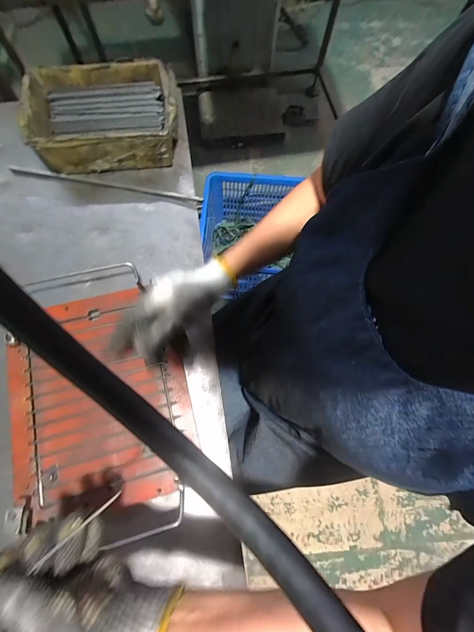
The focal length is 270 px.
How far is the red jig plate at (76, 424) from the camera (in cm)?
39.3
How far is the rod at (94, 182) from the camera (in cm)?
50.6
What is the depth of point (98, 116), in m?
0.47
